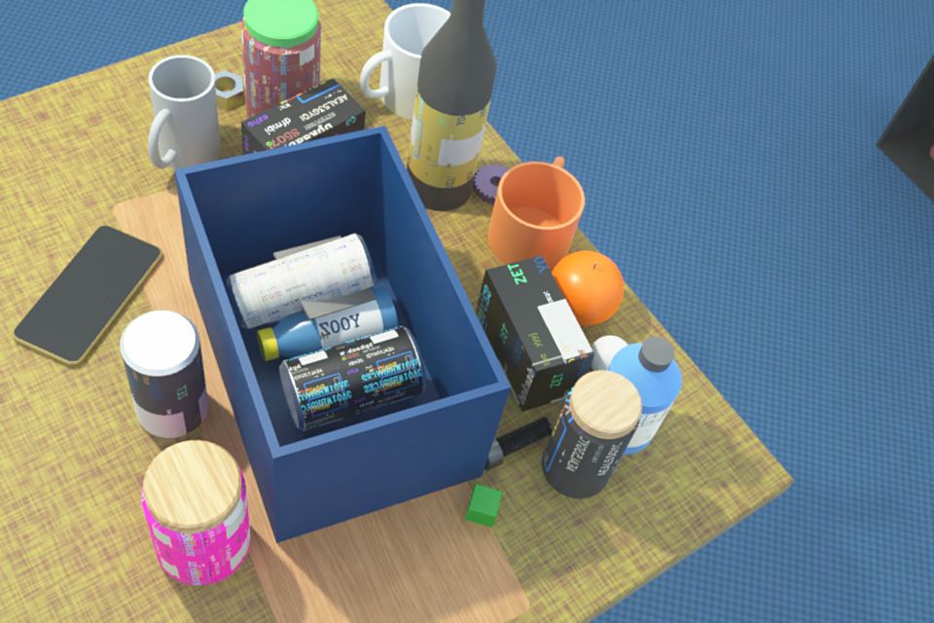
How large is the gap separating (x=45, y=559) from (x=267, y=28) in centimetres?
55.7

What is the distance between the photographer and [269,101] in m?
1.191

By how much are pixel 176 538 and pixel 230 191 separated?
332mm

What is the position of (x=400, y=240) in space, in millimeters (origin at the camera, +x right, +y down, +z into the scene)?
(-65, -68, 1064)

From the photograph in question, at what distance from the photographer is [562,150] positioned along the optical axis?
2.435 meters

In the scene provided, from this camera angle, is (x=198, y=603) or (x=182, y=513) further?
(x=198, y=603)

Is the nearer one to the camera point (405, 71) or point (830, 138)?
point (405, 71)

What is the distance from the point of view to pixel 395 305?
112.9cm

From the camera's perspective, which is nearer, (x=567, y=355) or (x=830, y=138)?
(x=567, y=355)

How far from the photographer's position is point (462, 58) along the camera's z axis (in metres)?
1.041

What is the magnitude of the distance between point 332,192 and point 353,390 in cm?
21.6

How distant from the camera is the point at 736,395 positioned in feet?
6.996

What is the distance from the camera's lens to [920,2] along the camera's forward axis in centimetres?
290.0

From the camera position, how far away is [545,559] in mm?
999

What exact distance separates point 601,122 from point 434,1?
1.719 feet

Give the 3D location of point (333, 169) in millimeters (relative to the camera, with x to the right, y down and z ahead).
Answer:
(-128, -136, 1051)

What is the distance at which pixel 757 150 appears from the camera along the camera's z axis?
2.514m
